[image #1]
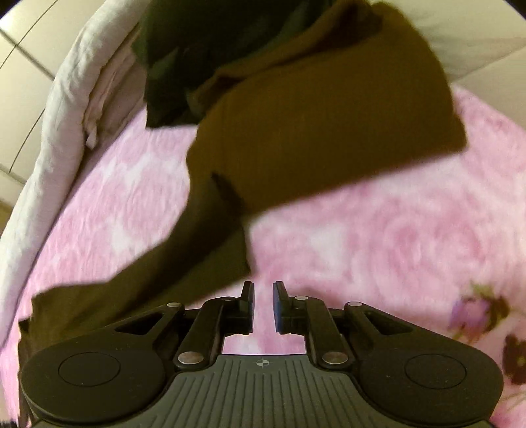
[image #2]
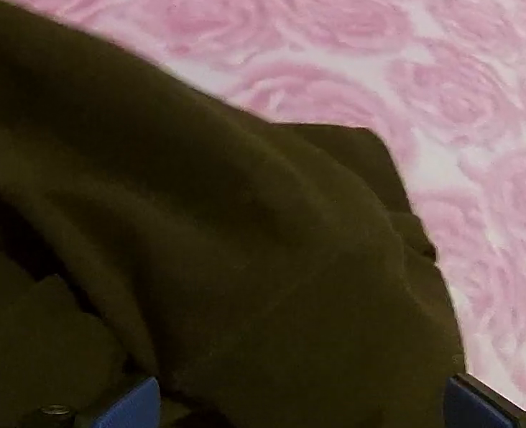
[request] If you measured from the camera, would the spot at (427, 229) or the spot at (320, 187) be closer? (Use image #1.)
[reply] spot at (427, 229)
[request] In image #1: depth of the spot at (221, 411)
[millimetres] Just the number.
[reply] 40
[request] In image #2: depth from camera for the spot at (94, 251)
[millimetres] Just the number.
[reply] 165
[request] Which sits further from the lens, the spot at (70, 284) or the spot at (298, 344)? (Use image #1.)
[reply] spot at (70, 284)
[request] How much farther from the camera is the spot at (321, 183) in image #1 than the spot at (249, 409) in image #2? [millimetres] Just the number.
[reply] 35
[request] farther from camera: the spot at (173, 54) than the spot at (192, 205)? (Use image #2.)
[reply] yes
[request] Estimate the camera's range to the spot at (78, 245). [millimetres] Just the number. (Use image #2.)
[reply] 165
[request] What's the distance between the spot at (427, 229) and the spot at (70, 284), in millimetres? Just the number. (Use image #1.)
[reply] 502
